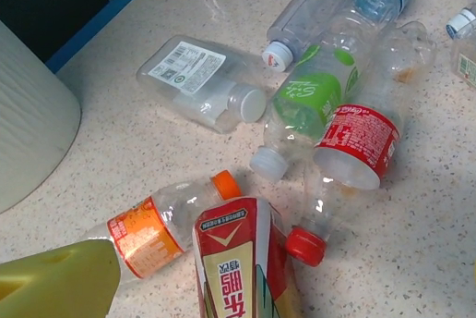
If the arm swaps the places of the red-capped bottle at x=355, y=140 and the red-and-yellow-label bottle at x=238, y=271, which way does the red-and-yellow-label bottle at x=238, y=271 travel in the image, left or right?
right
Which would survive longer if the image were gradually cropped from the left: the red-and-yellow-label bottle at x=238, y=271 or the red-capped bottle at x=355, y=140?
the red-capped bottle
